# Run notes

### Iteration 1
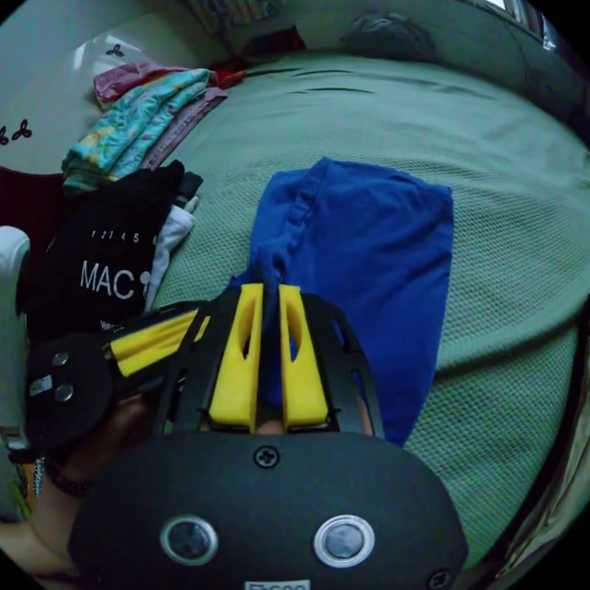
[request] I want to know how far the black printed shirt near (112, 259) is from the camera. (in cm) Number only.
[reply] 25.5
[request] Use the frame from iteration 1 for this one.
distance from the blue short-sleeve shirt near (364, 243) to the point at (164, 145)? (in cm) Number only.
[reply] 72.0
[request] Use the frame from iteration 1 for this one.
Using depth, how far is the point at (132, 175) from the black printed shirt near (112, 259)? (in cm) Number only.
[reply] 16.7

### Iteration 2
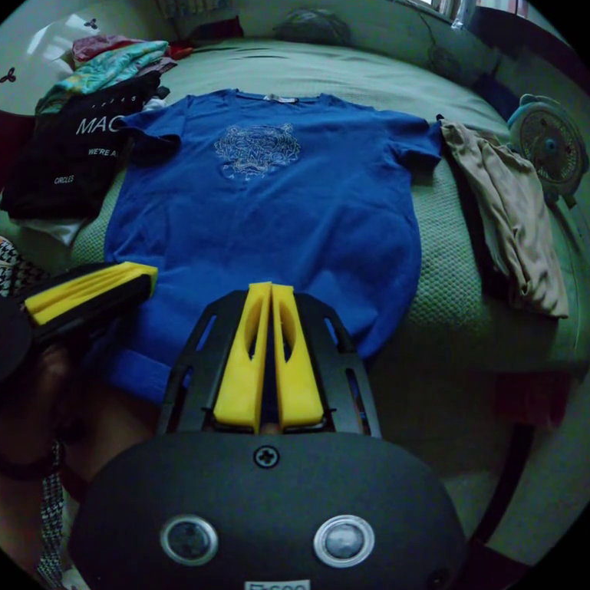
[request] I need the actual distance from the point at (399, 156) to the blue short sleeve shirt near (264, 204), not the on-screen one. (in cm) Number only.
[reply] 25.8
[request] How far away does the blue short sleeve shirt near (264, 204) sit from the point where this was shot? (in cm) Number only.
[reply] 28.2
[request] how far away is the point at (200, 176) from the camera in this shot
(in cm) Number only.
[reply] 29.5
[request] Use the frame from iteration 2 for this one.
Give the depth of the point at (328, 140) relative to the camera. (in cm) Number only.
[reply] 32.1
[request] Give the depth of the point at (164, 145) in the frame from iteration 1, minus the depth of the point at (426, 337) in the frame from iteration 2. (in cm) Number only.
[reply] 24.9
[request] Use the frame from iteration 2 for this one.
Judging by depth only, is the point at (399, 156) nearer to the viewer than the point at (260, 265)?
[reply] no
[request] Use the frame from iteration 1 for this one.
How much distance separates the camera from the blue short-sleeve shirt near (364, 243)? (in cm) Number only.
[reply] 25.4
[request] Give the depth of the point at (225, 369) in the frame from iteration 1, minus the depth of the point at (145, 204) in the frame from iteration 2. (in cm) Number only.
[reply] -21.2
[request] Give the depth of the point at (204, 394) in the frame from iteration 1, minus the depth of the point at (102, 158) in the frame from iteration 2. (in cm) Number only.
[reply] -19.9
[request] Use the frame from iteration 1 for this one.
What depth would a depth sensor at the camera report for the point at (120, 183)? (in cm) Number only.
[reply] 27.8
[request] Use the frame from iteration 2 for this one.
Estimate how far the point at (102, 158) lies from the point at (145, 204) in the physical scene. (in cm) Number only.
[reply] 18.3
